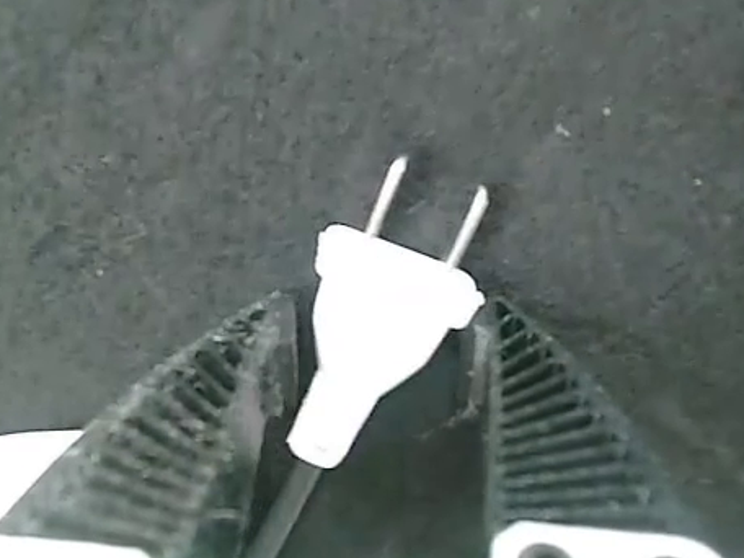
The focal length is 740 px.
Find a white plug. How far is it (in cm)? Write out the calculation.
Pixel: (389, 302)
Opposite edges: (317, 254), (430, 358)
Span in the image = sqrt((430 - 317)**2 + (358 - 254)**2) = 154 px
Actual span ~ 2.4 cm
Distance from the camera = focal length * actual span / span in the image = 740 * 2.4 / 154 = 11.5 cm
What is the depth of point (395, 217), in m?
0.11
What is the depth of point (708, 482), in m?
0.12
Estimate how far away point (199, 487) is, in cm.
8.7
